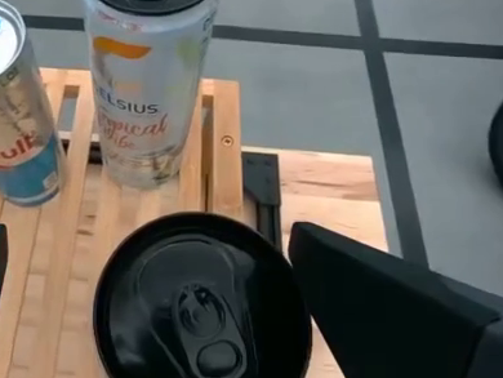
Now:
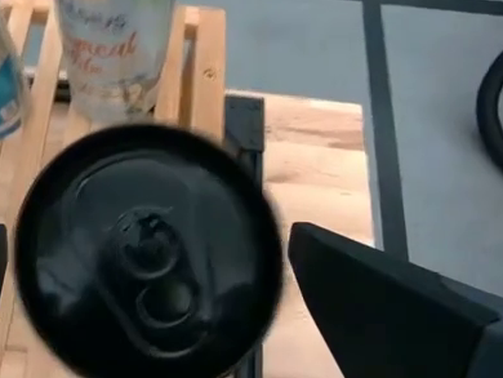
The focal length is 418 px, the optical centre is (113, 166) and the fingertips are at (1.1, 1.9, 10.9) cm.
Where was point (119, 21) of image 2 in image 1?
[151, 109]
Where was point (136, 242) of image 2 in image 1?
[190, 310]
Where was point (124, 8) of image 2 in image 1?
[156, 99]
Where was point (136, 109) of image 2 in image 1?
[163, 175]
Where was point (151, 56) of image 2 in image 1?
[178, 132]
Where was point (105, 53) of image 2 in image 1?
[138, 132]
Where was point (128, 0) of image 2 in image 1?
[160, 92]
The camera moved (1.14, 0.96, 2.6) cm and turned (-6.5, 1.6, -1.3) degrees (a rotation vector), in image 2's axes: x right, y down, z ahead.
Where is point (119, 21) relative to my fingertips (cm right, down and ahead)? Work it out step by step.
Same point in image 1: (151, 109)
Lens distortion: small
Corrected for the turn = (151, 109) rotated by (6.5, -1.6, 1.3) degrees = (142, 61)
Shift in y = 61 − 21 = 40 px
Pixels from centre = 61 − 166 = -105 px
Depth = (focal length × move down − pixels from centre × move ahead) / shift = (418 × 0.96 − (-105) × 2.6) / 40 = (401.28 − (-273)) / 40 = 674.28 / 40 = 16.9 cm
Right of the camera = (x − centre x) × depth / focal length = (119 − 113) × 16.9 / 418 = 0.2 cm
Down from the camera = (y − centre y) × depth / focal length = (21 − 166) × 16.9 / 418 = -5.9 cm
Offset = (right, down, depth) − fingertips = (0.2, -5.9, 16.9) − (1.1, 1.9, 10.9) = (-0.9, -7.8, 6.0) cm
If I closed now, would that point be between the fingertips? no
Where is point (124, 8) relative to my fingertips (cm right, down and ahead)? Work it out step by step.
Same point in image 1: (156, 99)
Lens distortion: small
Corrected for the turn = (156, 99) rotated by (6.5, -1.6, 1.3) degrees = (147, 50)
Shift in y = 50 − 8 = 42 px
Pixels from centre = 50 − 166 = -116 px
Depth = (focal length × move down − pixels from centre × move ahead) / shift = (418 × 0.96 − (-116) × 2.6) / 42 = (401.28 − (-301.6)) / 42 = 702.88 / 42 = 16.7 cm
Right of the camera = (x − centre x) × depth / focal length = (124 − 113) × 16.7 / 418 = 0.4 cm
Down from the camera = (y − centre y) × depth / focal length = (8 − 166) × 16.7 / 418 = -6.3 cm
Offset = (right, down, depth) − fingertips = (0.4, -6.3, 16.7) − (1.1, 1.9, 10.9) = (-0.7, -8.2, 5.8) cm
If I closed now, would that point be between the fingertips? no
